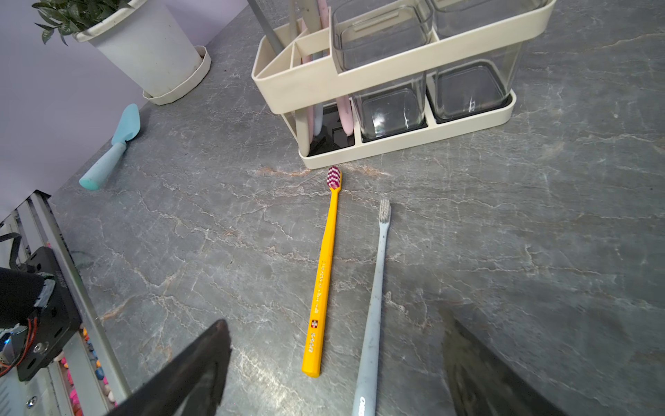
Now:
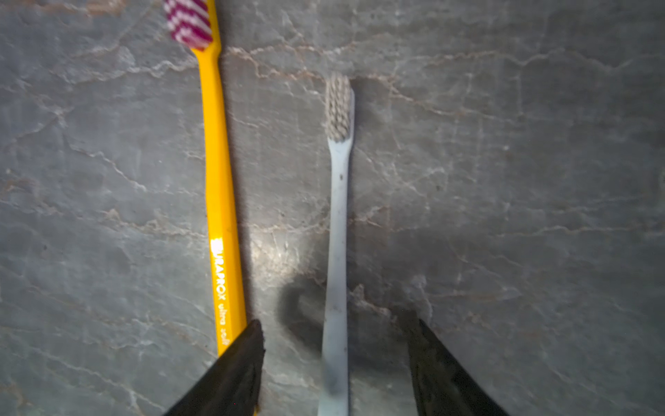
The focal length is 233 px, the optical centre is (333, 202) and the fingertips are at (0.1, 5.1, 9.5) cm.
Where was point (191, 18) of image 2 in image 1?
[335, 179]
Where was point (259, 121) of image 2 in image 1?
[350, 215]
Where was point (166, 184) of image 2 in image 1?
[302, 237]
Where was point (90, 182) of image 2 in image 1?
[267, 234]
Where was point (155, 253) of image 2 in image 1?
[287, 269]
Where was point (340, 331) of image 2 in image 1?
[377, 311]
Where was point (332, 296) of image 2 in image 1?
[374, 293]
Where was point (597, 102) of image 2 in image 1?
[490, 217]
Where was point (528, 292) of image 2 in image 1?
[476, 301]
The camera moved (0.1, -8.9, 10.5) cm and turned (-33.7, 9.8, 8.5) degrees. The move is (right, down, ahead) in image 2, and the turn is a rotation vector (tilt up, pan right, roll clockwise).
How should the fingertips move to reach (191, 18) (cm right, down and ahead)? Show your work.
In image 1: (335, 179)
Lens distortion: small
With the camera's turn undone = (335, 179) rotated by (33.7, -9.8, -8.5) degrees = (271, 13)
Parallax in x = 271 − 191 = 80 px
Pixels from centre = 271 − 333 = -62 px
Depth = (focal length × move right − pixels from centre × move ahead) ÷ parallax = (233 × 0.1 − (-62) × 10.5) ÷ 80 = (23.3 − (-651)) ÷ 80 = 674.3 ÷ 80 = 8.4 cm
Right of the camera ≈ -5.2 cm
Down from the camera ≈ -6.2 cm
Offset = (right, down, depth) − fingertips = (-5.2, -6.2, 8.4) − (0.1, 5.1, 9.5) = (-5.3, -11.3, -1.1) cm
If I closed now, would that point be between the fingertips? no
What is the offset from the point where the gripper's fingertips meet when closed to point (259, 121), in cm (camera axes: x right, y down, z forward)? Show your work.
In image 1: (350, 215)
Lens distortion: small, but non-square pixels can throw off triangulation
Depth by eye ≈ 9.9 cm
Right of the camera ≈ -3.2 cm
Down from the camera ≈ -3.2 cm
Offset = (right, down, depth) − fingertips = (-3.2, -3.2, 9.9) − (0.1, 5.1, 9.5) = (-3.3, -8.3, 0.4) cm
If I closed now, would that point be between the fingertips? no
